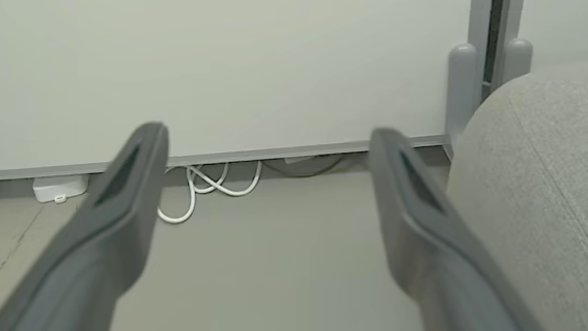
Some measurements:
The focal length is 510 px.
The spot at column 477, row 118 sits 51.1 centimeters from the camera.
The depth of the spot at column 499, row 43 is 76.2 centimeters.
The camera's distance to the spot at column 519, row 135 comes out to 41.9 centimeters.
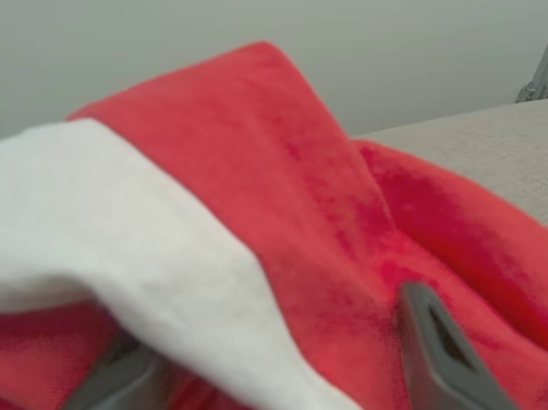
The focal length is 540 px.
The spot at column 476, row 22 sits 90.5 centimeters from the camera.
The depth of the spot at column 419, row 212 is 12.6 centimeters.
The camera's distance to the spot at column 381, row 89 comes out to 86.8 centimeters.
